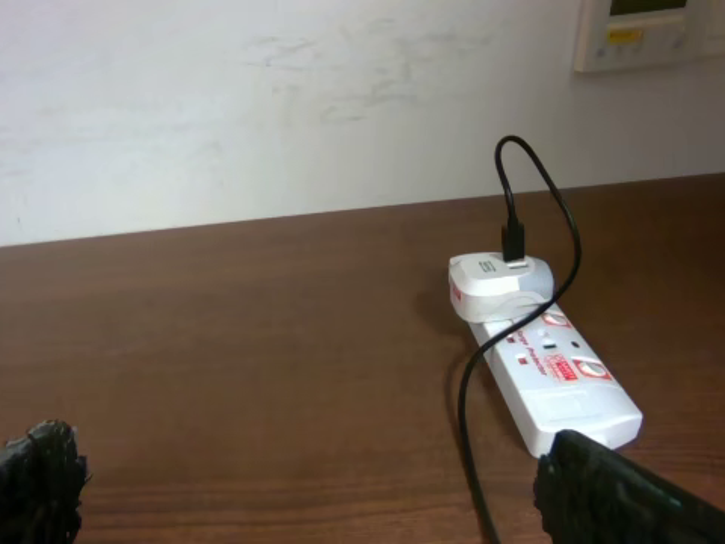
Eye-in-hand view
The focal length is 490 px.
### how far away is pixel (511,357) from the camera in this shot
332 millimetres

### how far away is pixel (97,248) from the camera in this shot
570 millimetres

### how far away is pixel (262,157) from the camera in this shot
578 millimetres

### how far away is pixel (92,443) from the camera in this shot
311 millimetres

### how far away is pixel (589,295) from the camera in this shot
436 millimetres

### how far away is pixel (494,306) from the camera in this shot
356 millimetres

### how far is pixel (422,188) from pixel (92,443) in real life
457 millimetres

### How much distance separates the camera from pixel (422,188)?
622 millimetres

